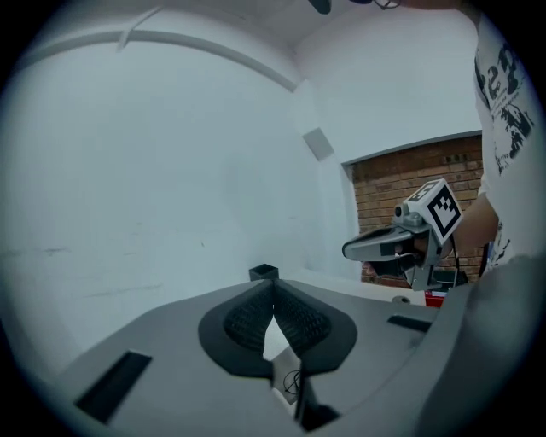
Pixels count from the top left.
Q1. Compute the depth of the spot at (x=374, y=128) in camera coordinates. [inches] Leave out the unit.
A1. 26.6

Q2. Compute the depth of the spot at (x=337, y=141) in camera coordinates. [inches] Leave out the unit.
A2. 35.2

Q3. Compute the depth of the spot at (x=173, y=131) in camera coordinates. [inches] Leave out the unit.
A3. 14.9

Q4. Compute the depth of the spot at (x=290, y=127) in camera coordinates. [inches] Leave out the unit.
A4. 32.5

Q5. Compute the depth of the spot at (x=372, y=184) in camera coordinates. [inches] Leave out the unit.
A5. 34.8

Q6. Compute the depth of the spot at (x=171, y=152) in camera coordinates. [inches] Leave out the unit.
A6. 14.9

